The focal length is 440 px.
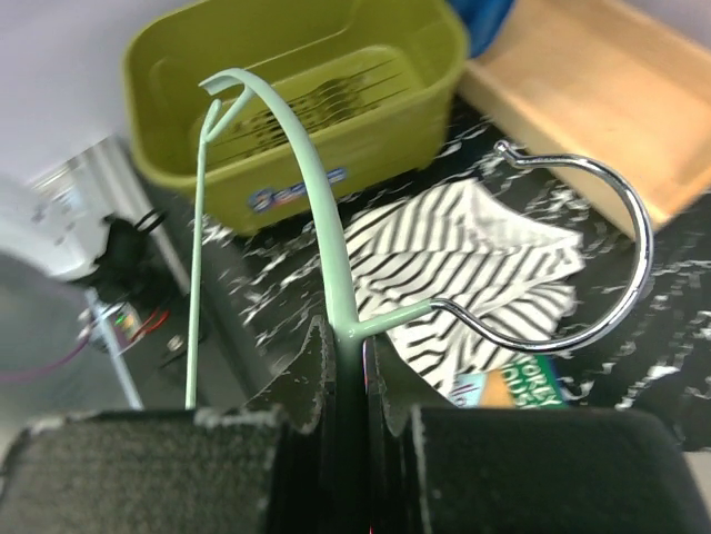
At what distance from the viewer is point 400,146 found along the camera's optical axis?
515 millimetres

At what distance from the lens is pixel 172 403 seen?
526 millimetres

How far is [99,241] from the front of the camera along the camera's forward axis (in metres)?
0.443

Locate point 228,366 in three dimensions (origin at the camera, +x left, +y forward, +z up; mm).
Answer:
(163, 537, -117)

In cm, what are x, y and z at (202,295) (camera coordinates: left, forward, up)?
(21.0, 58.1, -3.2)

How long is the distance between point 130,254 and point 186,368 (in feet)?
0.522

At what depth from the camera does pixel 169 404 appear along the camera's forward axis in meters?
0.525

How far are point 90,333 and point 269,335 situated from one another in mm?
251

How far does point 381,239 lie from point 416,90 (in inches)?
10.39

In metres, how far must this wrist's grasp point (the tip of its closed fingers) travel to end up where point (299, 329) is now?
0.404

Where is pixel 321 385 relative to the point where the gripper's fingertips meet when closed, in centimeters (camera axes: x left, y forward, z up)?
(0.6, -6.0, -0.4)

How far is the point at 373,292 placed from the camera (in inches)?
17.75

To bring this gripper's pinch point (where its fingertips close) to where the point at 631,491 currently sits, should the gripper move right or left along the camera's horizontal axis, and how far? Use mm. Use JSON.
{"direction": "right", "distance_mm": 21}

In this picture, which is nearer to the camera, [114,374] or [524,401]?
[524,401]

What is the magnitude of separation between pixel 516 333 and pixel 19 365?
25.02 inches

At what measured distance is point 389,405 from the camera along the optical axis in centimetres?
7.8

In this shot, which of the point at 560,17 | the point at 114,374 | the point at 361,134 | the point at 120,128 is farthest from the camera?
the point at 120,128

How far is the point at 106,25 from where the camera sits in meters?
0.591

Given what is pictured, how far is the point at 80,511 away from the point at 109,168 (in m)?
0.783

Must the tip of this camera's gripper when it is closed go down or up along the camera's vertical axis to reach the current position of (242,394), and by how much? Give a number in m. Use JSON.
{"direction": "down", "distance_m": 0.128}

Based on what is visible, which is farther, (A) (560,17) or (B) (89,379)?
(A) (560,17)

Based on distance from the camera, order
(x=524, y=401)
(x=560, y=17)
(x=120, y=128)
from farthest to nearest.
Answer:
(x=120, y=128)
(x=560, y=17)
(x=524, y=401)

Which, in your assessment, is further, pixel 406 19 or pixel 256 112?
pixel 256 112

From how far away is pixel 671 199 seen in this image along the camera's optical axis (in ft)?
1.602

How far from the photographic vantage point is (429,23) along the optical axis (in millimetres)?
537

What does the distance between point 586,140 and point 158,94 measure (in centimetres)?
57.8

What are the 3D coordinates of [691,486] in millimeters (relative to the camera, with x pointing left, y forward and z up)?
(-23, 30, -15)
